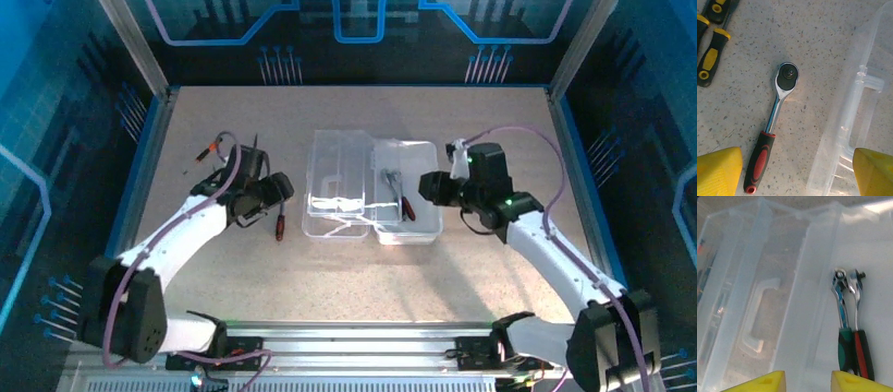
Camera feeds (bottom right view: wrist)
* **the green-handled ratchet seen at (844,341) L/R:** right
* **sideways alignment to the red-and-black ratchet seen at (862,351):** right 6 cm
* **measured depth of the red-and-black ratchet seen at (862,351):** 22 cm
